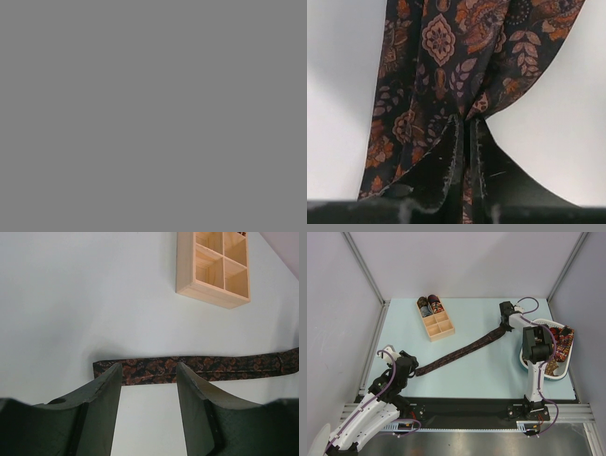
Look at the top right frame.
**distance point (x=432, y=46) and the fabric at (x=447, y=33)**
9 millimeters.

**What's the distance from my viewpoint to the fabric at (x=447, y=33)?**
153 millimeters.

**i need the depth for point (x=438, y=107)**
154 millimeters.

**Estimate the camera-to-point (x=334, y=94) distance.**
168 millimeters.

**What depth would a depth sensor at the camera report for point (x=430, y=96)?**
156 millimeters.

